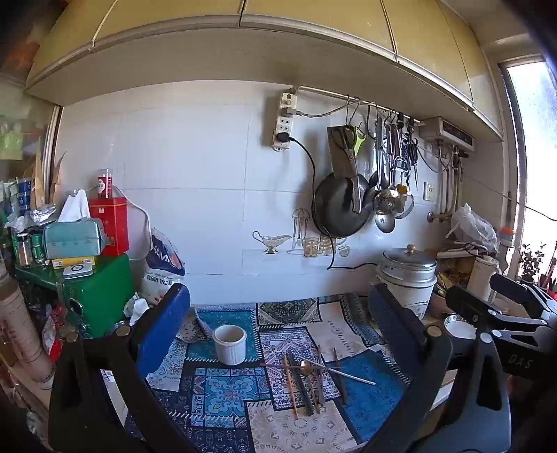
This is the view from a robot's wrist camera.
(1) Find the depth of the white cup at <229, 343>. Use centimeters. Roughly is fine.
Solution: 47 cm.
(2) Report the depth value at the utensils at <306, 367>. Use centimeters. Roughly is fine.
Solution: Close to 49 cm.
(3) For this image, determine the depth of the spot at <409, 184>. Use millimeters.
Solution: Depth: 730 mm.
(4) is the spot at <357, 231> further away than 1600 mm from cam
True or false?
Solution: false
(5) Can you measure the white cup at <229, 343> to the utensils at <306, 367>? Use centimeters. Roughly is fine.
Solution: They're about 22 cm apart.
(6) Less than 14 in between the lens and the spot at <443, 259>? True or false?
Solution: false
